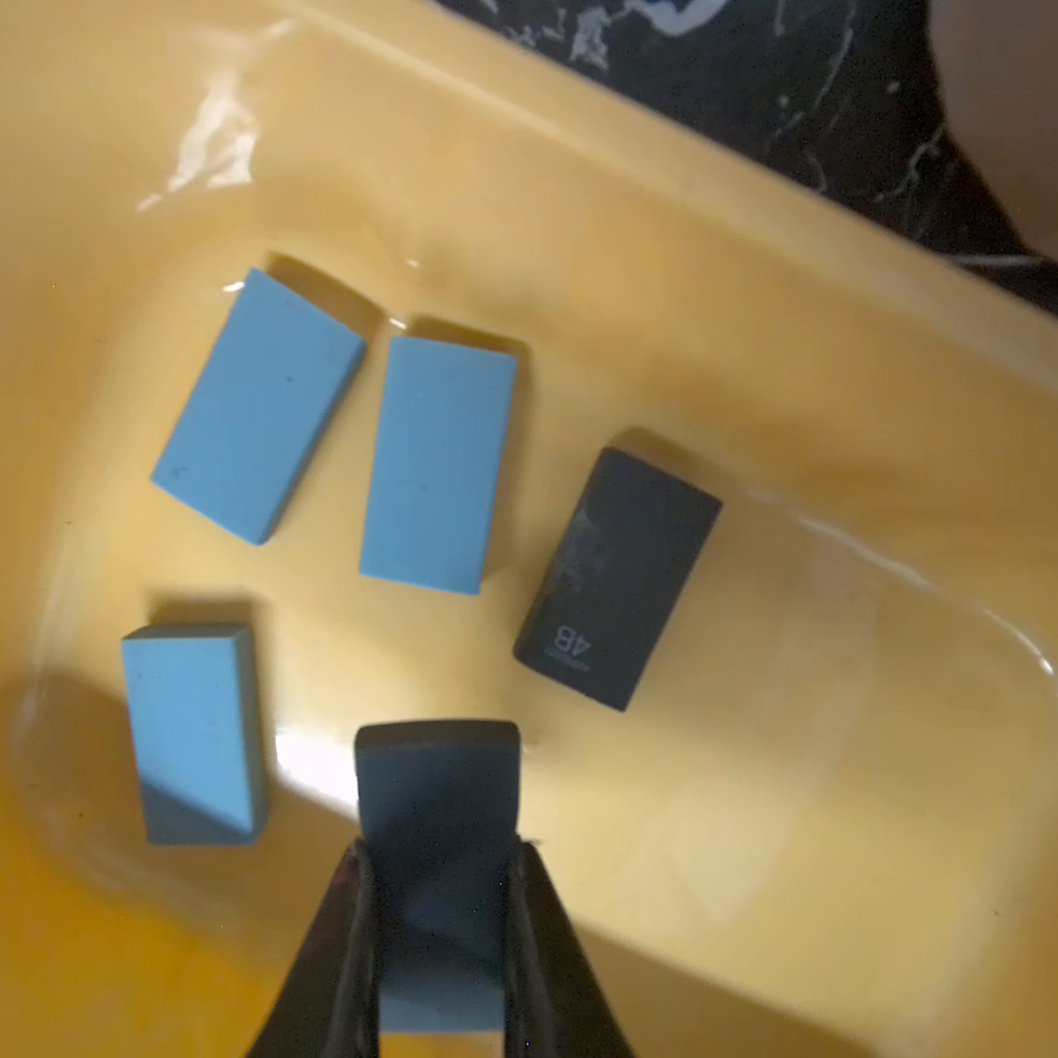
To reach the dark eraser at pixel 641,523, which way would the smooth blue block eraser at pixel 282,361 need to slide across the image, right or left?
Right.

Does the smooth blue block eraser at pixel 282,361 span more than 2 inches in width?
No.

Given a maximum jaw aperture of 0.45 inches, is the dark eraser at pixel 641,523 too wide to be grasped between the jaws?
Yes.

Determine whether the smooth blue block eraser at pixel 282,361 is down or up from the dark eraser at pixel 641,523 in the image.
Up.

